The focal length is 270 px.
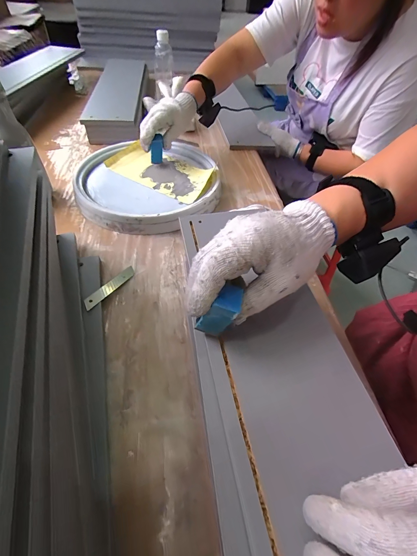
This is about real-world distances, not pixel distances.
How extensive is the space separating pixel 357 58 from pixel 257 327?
0.701m

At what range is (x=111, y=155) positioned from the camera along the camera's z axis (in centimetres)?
63.3

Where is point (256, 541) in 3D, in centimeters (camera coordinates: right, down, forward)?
(4.0, 22.0, 22.9)

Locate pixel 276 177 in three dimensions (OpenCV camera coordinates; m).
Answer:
(0.209, -0.310, 0.841)

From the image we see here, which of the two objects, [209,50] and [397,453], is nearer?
[397,453]

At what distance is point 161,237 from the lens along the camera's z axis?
0.496 m

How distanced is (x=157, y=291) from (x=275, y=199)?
340 millimetres

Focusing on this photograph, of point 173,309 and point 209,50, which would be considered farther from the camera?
point 209,50

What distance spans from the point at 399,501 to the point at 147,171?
2.043 feet

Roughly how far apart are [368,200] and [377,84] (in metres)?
0.546

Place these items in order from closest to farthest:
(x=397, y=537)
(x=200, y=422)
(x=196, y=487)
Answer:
(x=397, y=537), (x=196, y=487), (x=200, y=422)

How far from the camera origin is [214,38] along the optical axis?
4.319 feet

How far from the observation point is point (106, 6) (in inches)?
46.69

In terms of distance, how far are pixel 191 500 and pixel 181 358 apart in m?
0.144

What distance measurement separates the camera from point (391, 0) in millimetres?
542

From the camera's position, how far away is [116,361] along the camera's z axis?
34.6 cm

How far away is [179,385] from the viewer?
333mm

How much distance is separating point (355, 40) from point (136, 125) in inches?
20.95

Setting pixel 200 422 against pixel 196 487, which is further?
pixel 200 422

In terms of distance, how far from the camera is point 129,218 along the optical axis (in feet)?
1.565

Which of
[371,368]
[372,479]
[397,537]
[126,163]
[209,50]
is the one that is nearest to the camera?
[397,537]

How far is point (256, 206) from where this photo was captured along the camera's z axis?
485 mm

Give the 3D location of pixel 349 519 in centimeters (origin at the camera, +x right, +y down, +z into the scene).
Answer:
(8.0, 13.7, 15.6)
